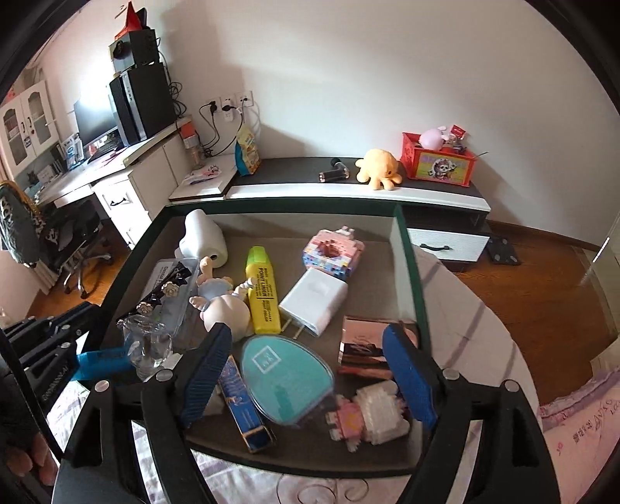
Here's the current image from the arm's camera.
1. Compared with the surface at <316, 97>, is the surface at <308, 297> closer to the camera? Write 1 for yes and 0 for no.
1
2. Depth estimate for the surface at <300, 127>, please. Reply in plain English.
40.7 in from the camera.
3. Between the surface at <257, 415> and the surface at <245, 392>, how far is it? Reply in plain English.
0.8 in
